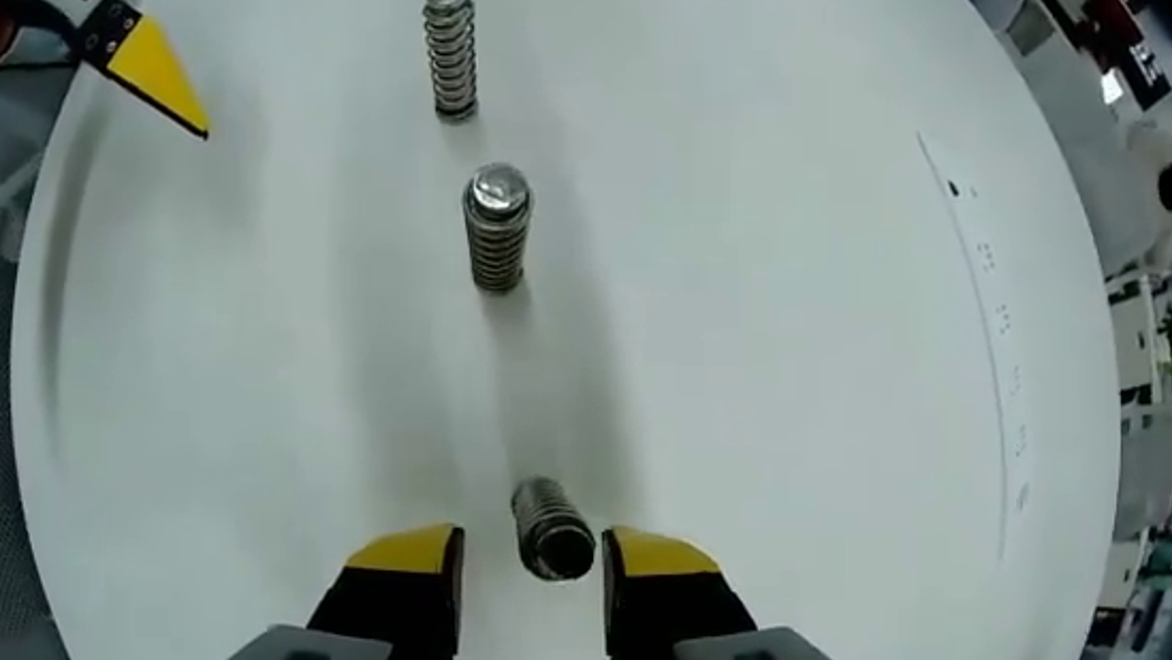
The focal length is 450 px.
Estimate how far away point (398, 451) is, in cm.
13.9
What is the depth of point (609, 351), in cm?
15.0
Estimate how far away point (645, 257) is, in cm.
15.7
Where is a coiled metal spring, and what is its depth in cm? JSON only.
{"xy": [498, 199], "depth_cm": 9.5}
